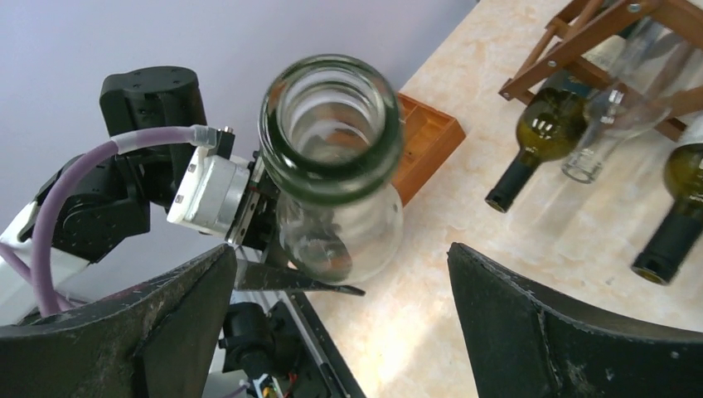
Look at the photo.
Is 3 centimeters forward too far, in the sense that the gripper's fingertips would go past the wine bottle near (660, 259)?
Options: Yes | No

No

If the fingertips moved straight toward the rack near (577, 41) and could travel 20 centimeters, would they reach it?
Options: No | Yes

No

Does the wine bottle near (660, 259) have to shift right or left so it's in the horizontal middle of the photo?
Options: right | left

left

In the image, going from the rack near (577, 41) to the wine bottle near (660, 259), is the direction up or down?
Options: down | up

down

